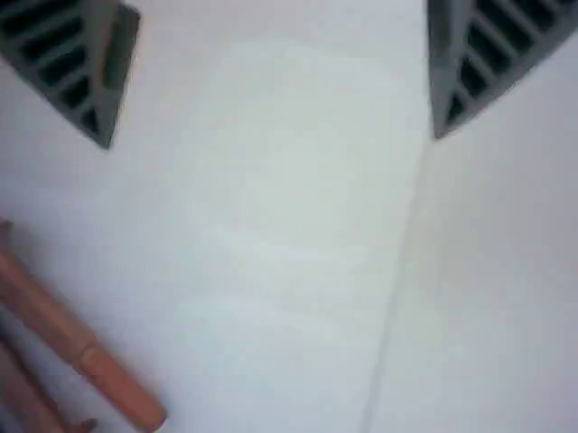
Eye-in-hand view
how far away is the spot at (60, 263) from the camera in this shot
218 millimeters.

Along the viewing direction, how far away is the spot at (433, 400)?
199 millimeters.

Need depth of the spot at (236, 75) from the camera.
234 millimeters.

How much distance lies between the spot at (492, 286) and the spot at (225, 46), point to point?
197 millimeters.

